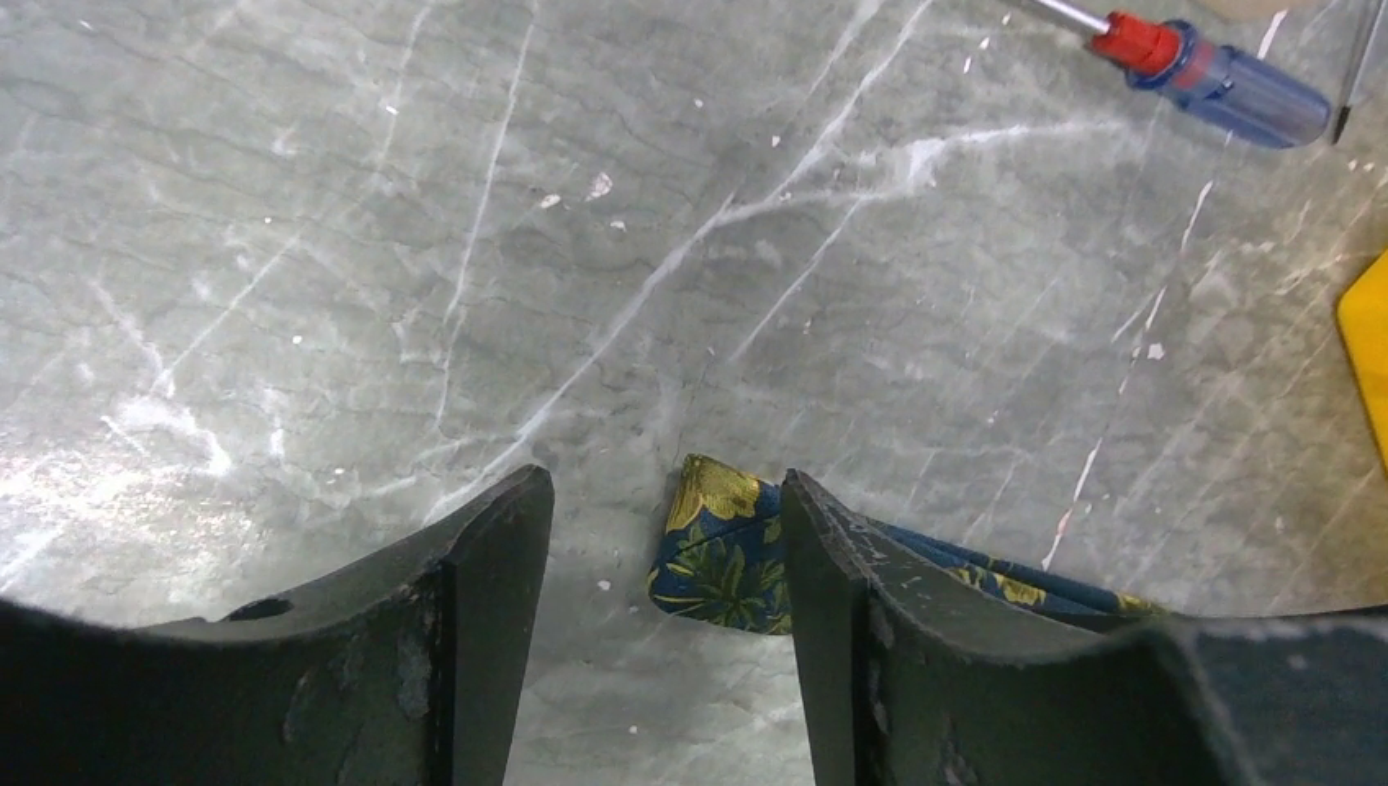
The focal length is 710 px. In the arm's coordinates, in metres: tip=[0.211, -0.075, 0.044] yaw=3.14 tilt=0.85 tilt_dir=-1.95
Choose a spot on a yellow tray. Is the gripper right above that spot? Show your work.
Yellow tray: at (1365, 298)
Going straight down, the gripper lands at: (614, 449)
Error right in the image ≈ 0.298 m
Error up in the image ≈ 0.044 m
Image right, in the arm's axes = (cos(yaw), sin(yaw)) = (cos(3.14), sin(3.14)) = (-1.000, 0.002)
Image up, in the arm's axes = (-sin(yaw), cos(yaw)) = (-0.002, -1.000)
Move = error right × image right + error up × image up = 0.298 × (-1.000, 0.002) + 0.044 × (-0.002, -1.000) = (-0.298, -0.043) m
Goal = tip + move = (0.211, -0.075) + (-0.298, -0.043) = (-0.087, -0.118) m
Length of the move = √((-0.298)² + (-0.043)²) = 0.301 m
Lined up (within 0.02 m)? 0.301 ≥ 0.02, so no
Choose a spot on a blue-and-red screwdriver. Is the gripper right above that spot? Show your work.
Blue-and-red screwdriver: at (1221, 85)
Going straight down, the gripper lands at: (614, 449)
Error right in the image ≈ 0.191 m
Error up in the image ≈ 0.108 m
Image right, in the arm's axes = (cos(yaw), sin(yaw)) = (cos(3.14), sin(3.14)) = (-1.000, 0.002)
Image up, in the arm's axes = (-sin(yaw), cos(yaw)) = (-0.002, -1.000)
Move = error right × image right + error up × image up = 0.191 × (-1.000, 0.002) + 0.108 × (-0.002, -1.000) = (-0.191, -0.108) m
Goal = tip + move = (0.211, -0.075) + (-0.191, -0.108) = (0.020, -0.183) m
Length of the move = √((-0.191)² + (-0.108)²) = 0.219 m
Lined up (within 0.02 m)? 0.219 ≥ 0.02, so no
